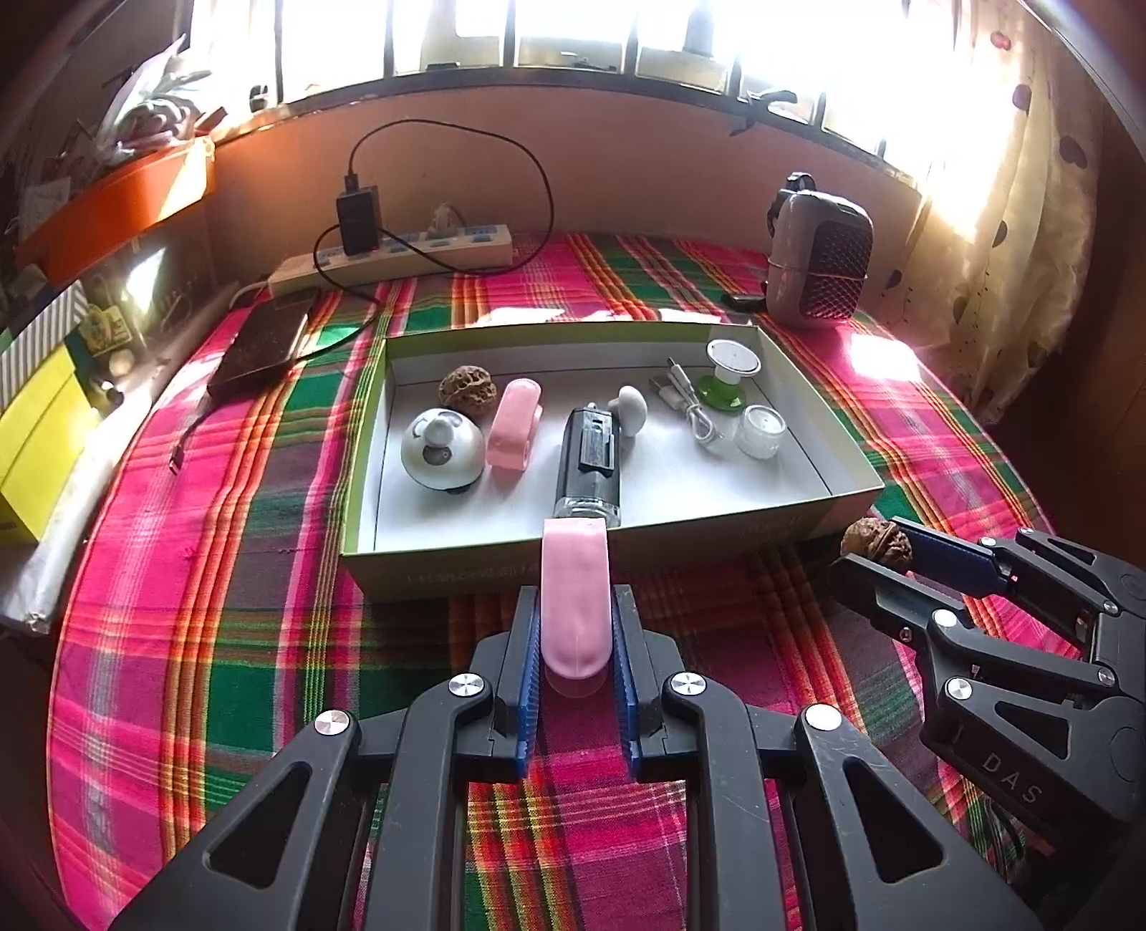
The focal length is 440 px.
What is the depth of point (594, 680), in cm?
10.1
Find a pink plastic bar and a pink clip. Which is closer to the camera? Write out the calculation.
Pink plastic bar: pixel (574, 548), depth: about 11.7 cm
Pink clip: pixel (519, 412), depth: about 20.7 cm
Comparison: 11.7 < 20.7
Answer: pink plastic bar
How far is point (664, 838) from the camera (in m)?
0.112
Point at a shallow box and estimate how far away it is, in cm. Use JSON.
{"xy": [694, 502], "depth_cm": 21.0}
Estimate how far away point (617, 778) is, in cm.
12.8
